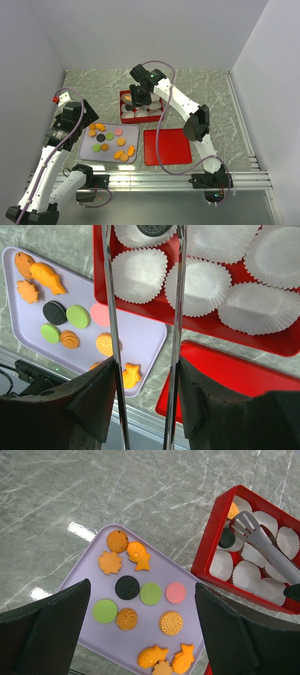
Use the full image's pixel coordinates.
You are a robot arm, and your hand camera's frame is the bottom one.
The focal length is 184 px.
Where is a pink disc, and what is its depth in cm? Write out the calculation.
Location: (175, 592)
Opposite edges: (175, 581), (175, 604)
Span in pixels = 604 - 581 = 23 px
Actual span ≈ 4.5 cm
Distance from the camera = focal length * actual span / span in pixels = 184 * 4.5 / 23 = 36.0 cm
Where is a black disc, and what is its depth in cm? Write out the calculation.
Location: (127, 587)
Opposite edges: (114, 587), (139, 587)
Span in pixels = 139 - 114 = 25 px
Actual span ≈ 4.5 cm
Distance from the camera = focal length * actual span / span in pixels = 184 * 4.5 / 25 = 33.1 cm
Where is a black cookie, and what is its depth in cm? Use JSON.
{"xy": [227, 537], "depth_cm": 40.3}
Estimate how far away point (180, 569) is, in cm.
38.2
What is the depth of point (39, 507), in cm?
32.1
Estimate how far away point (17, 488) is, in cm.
31.3
